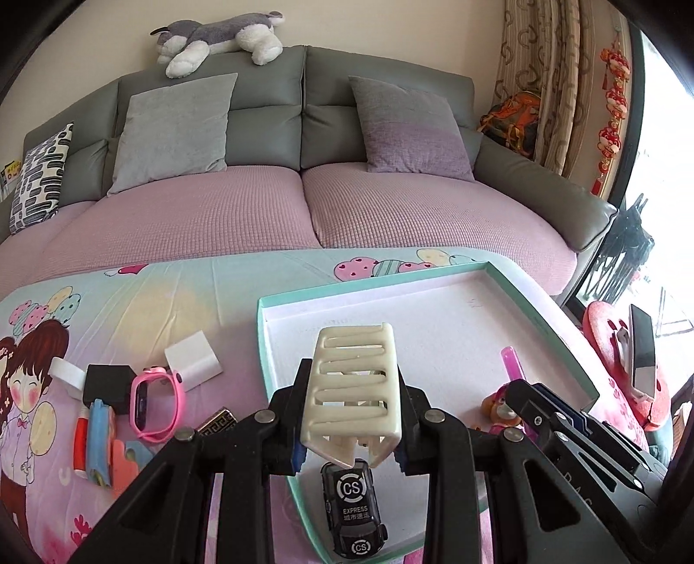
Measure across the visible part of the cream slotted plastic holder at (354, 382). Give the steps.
True span ≈ 3.1 cm
Edge pixels: (306, 395), (400, 395)
Apparent span = 400 − 306 = 94 px
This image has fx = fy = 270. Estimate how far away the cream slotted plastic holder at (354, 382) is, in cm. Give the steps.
Distance = focal length × true span ÷ apparent span = 270 × 3.1 ÷ 94 = 8.9 cm
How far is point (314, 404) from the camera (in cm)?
8.2
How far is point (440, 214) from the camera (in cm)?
51.0
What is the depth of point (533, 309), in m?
0.259
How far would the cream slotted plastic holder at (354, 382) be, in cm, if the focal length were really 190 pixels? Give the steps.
Distance = focal length × true span ÷ apparent span = 190 × 3.1 ÷ 94 = 6.3 cm
